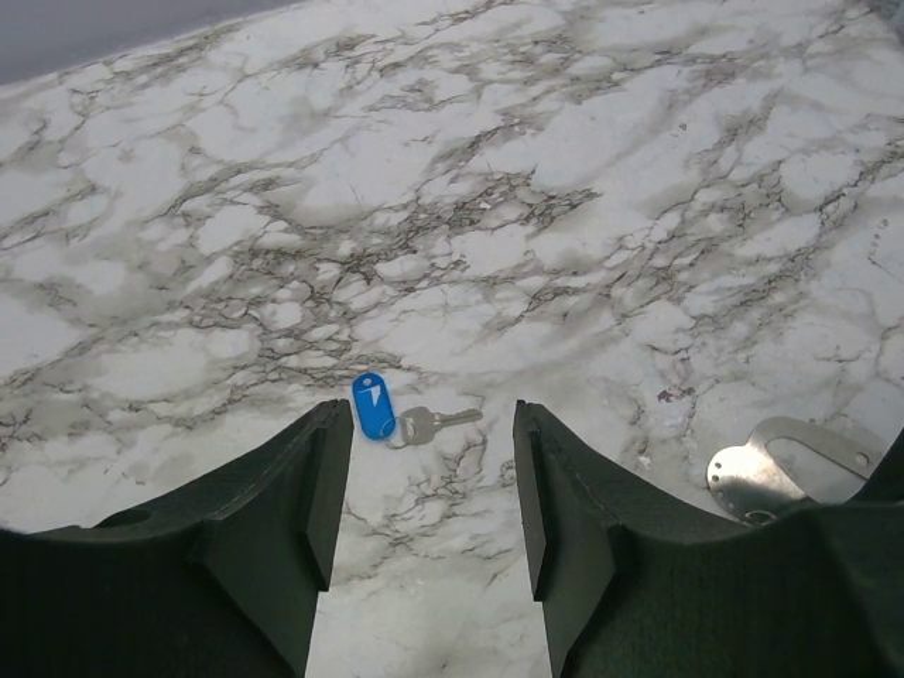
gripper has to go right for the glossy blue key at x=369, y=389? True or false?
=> false
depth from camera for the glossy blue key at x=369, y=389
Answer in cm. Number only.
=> 36.7
